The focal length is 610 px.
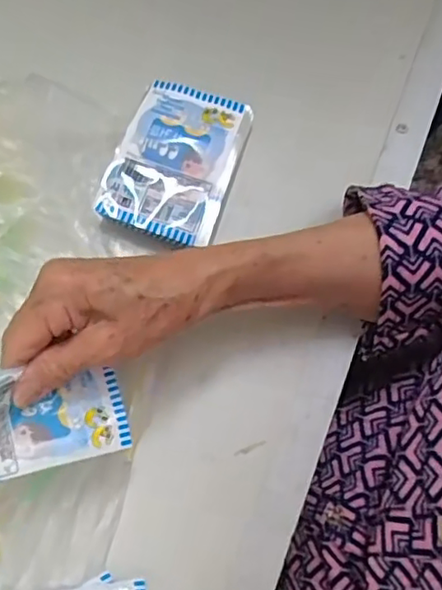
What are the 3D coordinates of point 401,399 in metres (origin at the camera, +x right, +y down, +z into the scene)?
(0.114, 0.068, 0.408)

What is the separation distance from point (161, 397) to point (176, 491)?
5.5cm

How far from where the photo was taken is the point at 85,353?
11.75 inches

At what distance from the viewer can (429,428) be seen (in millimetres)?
332

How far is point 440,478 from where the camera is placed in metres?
0.32

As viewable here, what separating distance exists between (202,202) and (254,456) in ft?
0.52

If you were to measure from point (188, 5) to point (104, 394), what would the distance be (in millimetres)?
417

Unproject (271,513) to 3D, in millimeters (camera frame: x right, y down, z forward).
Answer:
(27, 125, 352)

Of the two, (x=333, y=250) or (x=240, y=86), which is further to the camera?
(x=240, y=86)

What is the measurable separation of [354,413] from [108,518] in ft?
0.59

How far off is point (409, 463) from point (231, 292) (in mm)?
132

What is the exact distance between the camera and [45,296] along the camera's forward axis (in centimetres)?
29.0

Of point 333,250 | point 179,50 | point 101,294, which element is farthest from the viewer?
point 179,50

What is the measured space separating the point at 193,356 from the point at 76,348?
0.09m

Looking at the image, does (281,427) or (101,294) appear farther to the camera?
(281,427)

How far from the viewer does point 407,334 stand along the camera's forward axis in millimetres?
377

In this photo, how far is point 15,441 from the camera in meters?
0.30

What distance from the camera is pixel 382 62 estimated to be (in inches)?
22.85

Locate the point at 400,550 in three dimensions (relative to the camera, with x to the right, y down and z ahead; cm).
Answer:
(9.0, 13.0, 32.1)

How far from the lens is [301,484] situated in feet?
1.19

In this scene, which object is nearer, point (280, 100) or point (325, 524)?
point (325, 524)

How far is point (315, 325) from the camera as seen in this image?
393mm

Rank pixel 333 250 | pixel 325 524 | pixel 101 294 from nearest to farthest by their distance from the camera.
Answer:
pixel 101 294
pixel 333 250
pixel 325 524
